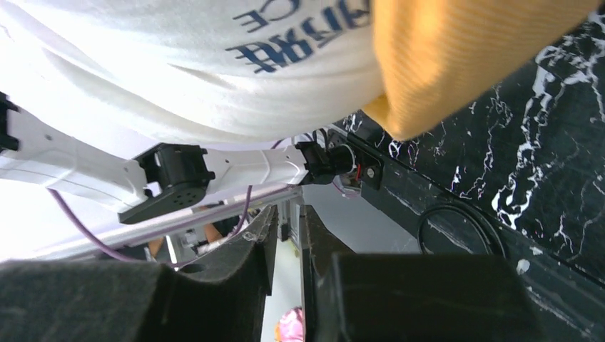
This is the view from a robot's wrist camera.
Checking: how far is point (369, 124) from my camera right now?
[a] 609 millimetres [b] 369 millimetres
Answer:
[a]
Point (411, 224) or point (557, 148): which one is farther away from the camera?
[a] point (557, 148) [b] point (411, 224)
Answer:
[b]
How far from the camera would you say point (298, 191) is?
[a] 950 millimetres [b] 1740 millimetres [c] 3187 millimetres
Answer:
[a]
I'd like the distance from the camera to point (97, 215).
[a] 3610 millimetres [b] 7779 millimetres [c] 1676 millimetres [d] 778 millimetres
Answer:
[d]
